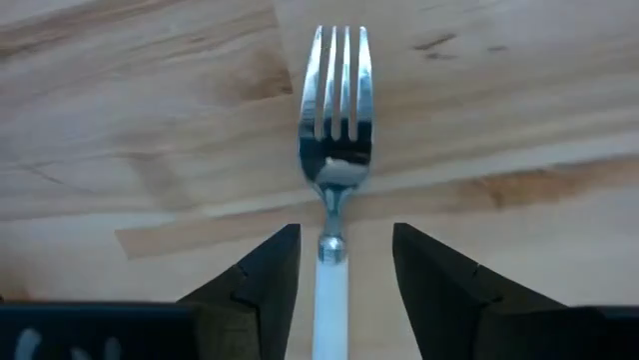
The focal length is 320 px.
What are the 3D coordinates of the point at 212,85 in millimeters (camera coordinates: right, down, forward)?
(-40, -36, 119)

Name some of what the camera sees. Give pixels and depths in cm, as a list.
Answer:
- white-handled fork [335,150]: 10.8 cm

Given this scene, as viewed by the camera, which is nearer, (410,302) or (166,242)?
(410,302)

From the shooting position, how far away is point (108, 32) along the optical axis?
4.47 inches

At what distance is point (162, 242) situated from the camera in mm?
150

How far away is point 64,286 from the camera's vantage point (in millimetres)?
165

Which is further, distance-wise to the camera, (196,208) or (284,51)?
(196,208)

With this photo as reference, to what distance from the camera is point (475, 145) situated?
12.3 centimetres

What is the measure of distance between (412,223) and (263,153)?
0.07 meters

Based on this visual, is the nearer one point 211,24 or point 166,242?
point 211,24

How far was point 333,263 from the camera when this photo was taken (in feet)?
0.45

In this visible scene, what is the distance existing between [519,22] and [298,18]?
0.07m

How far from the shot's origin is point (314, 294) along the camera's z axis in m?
0.16

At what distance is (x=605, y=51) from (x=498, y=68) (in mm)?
34

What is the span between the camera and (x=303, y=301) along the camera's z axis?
16.0cm

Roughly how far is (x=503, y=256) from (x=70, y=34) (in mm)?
193

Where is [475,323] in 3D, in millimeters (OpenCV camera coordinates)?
(29, 27, 61)

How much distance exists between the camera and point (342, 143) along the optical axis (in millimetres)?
107
